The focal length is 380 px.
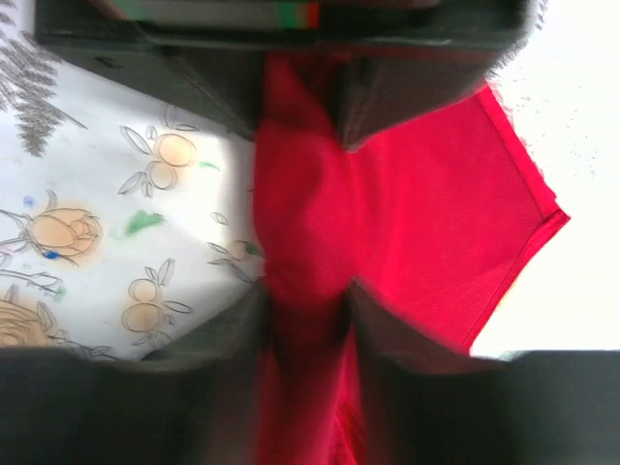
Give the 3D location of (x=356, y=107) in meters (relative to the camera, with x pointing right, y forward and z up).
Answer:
(0.010, 0.085, 0.029)

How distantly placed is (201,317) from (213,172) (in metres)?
0.055

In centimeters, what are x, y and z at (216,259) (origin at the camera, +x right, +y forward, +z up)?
(-3.6, 14.5, -0.8)

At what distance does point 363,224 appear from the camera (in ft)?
0.535

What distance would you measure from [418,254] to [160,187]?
0.120m

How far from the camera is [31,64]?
11.1 cm

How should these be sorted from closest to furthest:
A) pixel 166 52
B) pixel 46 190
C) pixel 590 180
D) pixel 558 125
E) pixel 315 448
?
pixel 166 52 → pixel 46 190 → pixel 315 448 → pixel 558 125 → pixel 590 180

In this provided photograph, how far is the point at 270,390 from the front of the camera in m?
0.149

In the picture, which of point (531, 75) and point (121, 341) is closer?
point (121, 341)

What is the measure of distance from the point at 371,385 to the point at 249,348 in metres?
0.034

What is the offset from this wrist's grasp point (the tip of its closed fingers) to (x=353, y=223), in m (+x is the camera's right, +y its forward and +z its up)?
(0.018, 0.000, 0.024)

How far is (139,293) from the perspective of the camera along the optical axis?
0.135m

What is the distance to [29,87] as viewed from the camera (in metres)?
0.112

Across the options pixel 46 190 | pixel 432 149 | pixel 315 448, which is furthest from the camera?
pixel 432 149

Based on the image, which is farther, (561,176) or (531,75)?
(561,176)

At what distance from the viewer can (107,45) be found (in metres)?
0.063

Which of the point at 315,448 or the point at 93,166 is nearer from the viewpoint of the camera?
the point at 93,166

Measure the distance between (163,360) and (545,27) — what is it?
0.776 ft

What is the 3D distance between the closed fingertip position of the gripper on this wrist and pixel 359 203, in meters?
0.041

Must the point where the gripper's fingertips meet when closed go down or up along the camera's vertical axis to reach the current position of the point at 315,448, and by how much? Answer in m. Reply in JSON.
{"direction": "down", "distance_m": 0.065}

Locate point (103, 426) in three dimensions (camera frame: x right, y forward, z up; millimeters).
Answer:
(-22, 39, -20)

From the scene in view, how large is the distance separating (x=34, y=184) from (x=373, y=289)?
13.4cm

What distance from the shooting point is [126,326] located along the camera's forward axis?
5.32 inches

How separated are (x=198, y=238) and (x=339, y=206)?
0.175 ft

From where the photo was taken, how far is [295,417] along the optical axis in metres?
0.147

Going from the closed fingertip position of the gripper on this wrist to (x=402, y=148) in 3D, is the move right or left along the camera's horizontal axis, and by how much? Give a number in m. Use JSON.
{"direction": "right", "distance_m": 0.043}

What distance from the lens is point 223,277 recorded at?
147 mm
